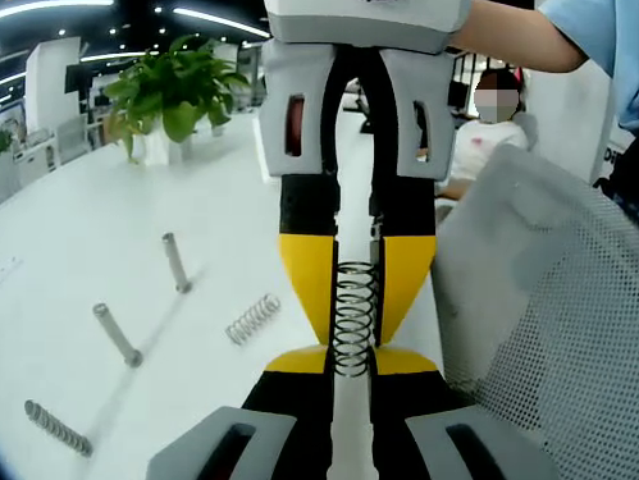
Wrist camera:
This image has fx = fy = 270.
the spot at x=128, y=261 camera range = 0.262 m
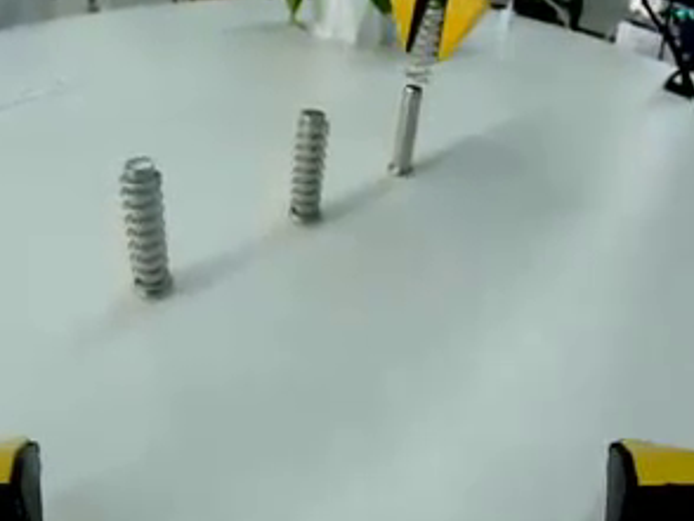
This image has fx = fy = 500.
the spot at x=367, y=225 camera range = 0.266 m
